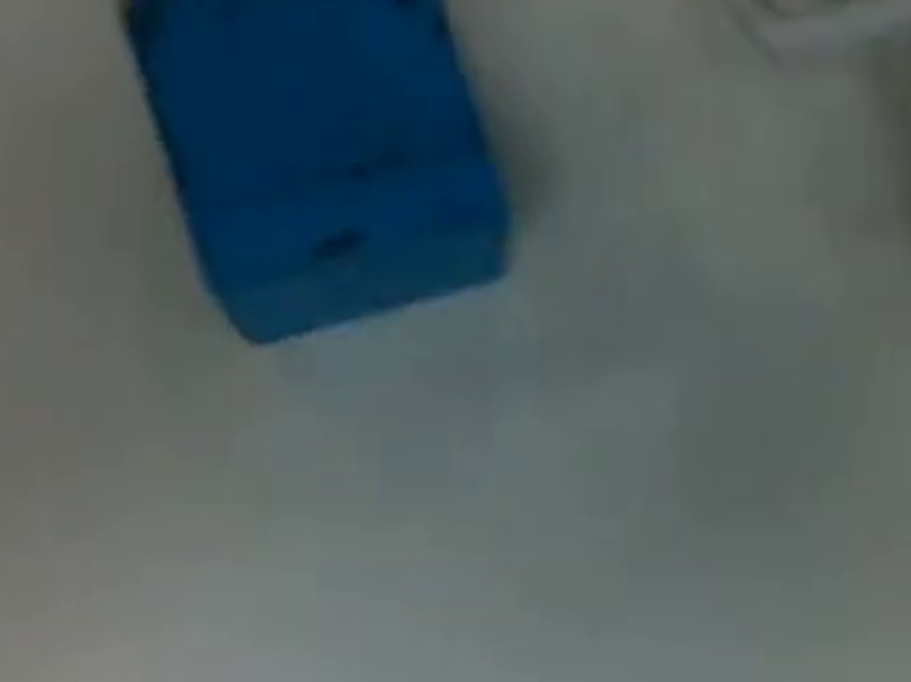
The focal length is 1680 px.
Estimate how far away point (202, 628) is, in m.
0.30
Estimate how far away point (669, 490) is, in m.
0.31
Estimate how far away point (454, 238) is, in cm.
27.2
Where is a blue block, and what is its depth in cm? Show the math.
Location: (313, 120)
Endpoints: (171, 174), (470, 84)
Size in pixels = sqrt((470 - 171)^2 + (174 - 84)^2) = 312 px
Actual size: about 4.9 cm
Distance from the camera = focal length * actual size / size in pixels = 1680 * 4.9 / 312 = 26.4 cm
